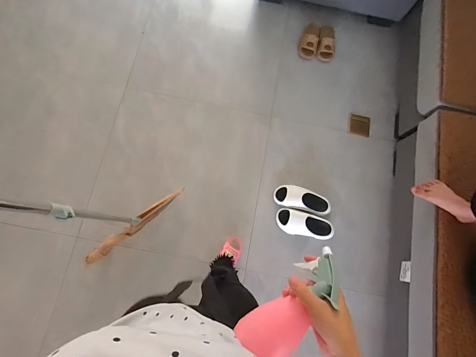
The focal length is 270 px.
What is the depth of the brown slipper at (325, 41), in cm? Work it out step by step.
Opposite edges: (330, 25), (324, 62)
True size parallel to the image plane ≈ 21.0 cm
Apparent size = √((330 - 324)² + (62 - 25)²) = 37 px
Depth = focal length · true size / apparent size = 270 · 21.0 / 37 = 153.2 cm
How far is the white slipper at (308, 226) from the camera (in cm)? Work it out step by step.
Opposite edges: (275, 219), (333, 229)
True size parallel to the image plane ≈ 28.0 cm
Apparent size = √((333 - 275)² + (229 - 219)²) = 59 px
Depth = focal length · true size / apparent size = 270 · 28.0 / 59 = 128.1 cm
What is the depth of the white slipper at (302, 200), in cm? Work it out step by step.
Opposite edges: (273, 193), (330, 207)
True size parallel to the image plane ≈ 28.6 cm
Apparent size = √((330 - 273)² + (207 - 193)²) = 59 px
Depth = focal length · true size / apparent size = 270 · 28.6 / 59 = 130.9 cm
